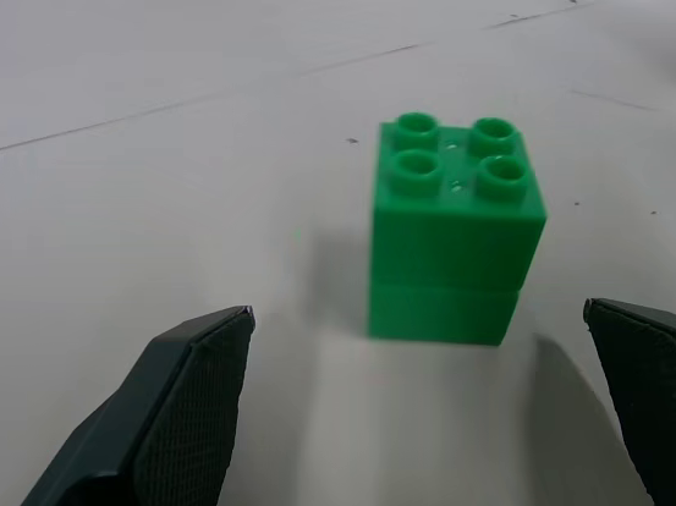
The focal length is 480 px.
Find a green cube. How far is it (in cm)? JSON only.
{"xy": [455, 245], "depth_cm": 9.5}
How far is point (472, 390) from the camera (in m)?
0.106
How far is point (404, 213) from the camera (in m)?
0.091
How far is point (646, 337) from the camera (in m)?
0.079
